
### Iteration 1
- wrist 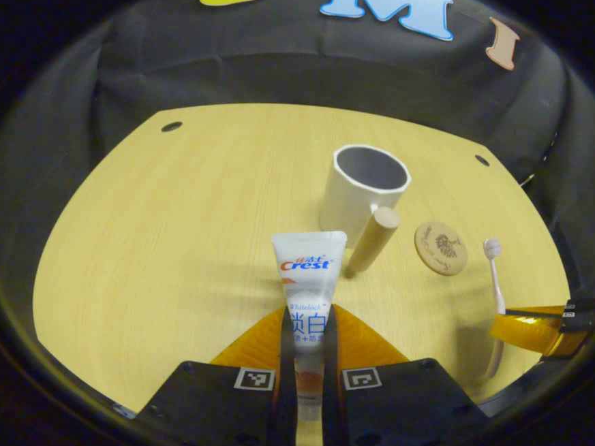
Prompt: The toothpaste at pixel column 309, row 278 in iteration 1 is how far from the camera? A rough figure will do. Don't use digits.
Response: One hundred thirty-three millimetres.


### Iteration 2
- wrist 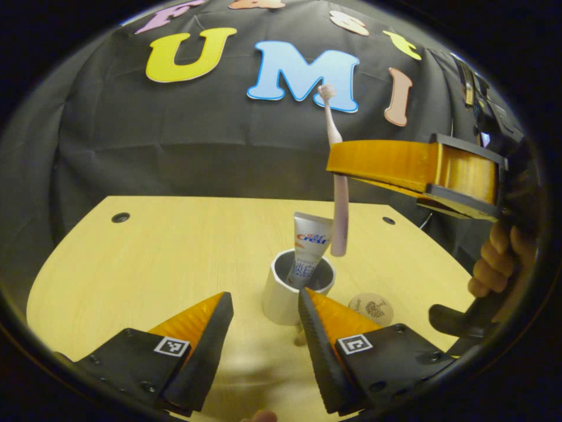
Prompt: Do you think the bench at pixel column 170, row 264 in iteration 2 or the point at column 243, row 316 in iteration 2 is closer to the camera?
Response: The point at column 243, row 316 in iteration 2.

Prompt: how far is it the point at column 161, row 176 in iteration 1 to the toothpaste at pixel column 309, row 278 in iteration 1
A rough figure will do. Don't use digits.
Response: Three hundred eighty-six millimetres.


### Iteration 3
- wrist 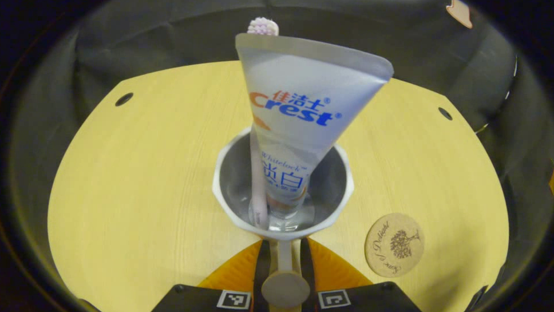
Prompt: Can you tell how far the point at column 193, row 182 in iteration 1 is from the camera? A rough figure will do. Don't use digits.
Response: Three hundred fifty-six millimetres.

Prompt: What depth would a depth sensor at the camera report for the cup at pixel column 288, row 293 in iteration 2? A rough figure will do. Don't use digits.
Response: Two hundred sixteen millimetres.

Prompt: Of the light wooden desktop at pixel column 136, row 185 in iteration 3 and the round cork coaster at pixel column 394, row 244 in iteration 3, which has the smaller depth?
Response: The round cork coaster.

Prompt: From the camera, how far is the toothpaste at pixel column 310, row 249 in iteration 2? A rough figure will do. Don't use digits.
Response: Two hundred twenty-six millimetres.

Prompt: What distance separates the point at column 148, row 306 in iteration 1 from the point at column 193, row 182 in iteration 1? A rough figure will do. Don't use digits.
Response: Two hundred forty-nine millimetres.

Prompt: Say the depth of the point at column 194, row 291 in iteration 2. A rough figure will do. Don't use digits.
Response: Two hundred seventy-eight millimetres.

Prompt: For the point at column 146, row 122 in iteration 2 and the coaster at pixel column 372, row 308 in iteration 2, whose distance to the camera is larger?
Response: The point at column 146, row 122 in iteration 2.

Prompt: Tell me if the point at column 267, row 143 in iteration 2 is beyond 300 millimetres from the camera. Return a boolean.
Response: True

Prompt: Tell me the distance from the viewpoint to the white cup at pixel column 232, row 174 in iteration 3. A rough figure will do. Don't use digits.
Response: One hundred twenty-five millimetres.

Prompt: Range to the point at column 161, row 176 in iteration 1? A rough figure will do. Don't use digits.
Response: Three hundred sixty-two millimetres.

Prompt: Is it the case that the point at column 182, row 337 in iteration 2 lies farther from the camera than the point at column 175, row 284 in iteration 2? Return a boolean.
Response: False

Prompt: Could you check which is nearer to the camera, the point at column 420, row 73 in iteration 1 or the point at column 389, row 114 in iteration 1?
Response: The point at column 420, row 73 in iteration 1.

